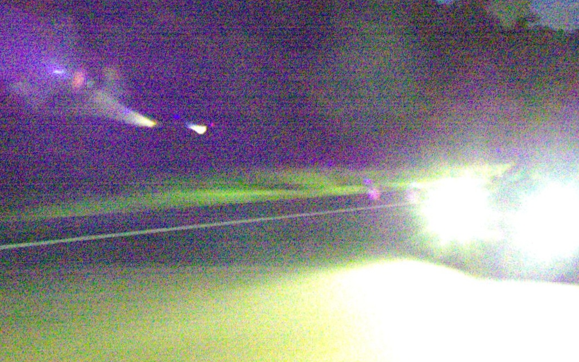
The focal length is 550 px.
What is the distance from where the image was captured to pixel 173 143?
1908 cm

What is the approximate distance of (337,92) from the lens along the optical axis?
96.3 feet

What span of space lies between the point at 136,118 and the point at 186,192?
5.70 m

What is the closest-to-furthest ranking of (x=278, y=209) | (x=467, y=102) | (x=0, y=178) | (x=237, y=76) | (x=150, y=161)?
(x=278, y=209) → (x=0, y=178) → (x=150, y=161) → (x=237, y=76) → (x=467, y=102)

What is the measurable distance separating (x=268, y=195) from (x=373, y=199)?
2944 mm

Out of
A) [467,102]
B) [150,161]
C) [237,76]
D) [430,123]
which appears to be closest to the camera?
[150,161]

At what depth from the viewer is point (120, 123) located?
60.7 ft

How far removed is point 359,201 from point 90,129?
8.31 metres

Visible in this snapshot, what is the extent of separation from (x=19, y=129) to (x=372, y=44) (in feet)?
70.7

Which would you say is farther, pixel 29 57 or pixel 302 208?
pixel 29 57

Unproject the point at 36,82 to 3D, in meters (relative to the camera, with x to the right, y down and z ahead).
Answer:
(-8.33, -3.12, 17.69)

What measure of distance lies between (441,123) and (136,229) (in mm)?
24975

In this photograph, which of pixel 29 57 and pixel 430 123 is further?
pixel 430 123

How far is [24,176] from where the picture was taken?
1480 cm

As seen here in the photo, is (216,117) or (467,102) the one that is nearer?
(216,117)

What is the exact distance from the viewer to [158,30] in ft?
72.9

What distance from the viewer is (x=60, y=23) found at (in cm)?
1921

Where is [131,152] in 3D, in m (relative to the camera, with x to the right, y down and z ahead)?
(-4.96, -0.85, 17.08)

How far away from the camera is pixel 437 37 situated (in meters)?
43.3

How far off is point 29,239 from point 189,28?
16.8 m

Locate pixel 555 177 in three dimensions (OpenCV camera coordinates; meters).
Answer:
(4.46, -0.06, 9.41)

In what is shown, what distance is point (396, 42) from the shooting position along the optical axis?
39.3 metres

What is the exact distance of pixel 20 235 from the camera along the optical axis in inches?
359
